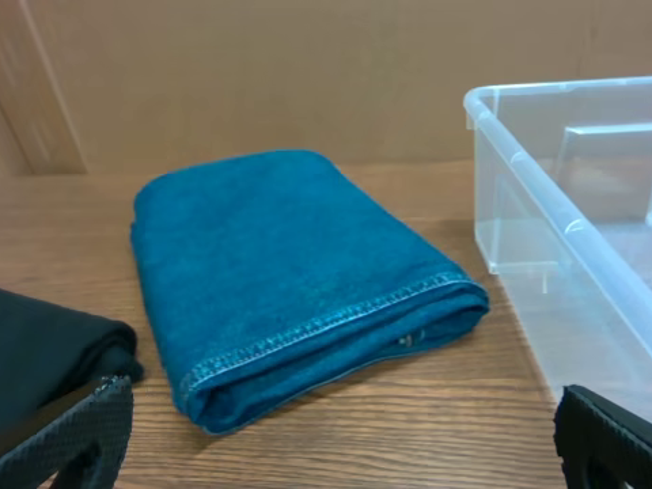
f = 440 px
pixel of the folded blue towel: (294, 277)
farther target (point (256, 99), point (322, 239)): point (256, 99)
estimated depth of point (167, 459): 0.260 m
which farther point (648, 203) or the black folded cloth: point (648, 203)
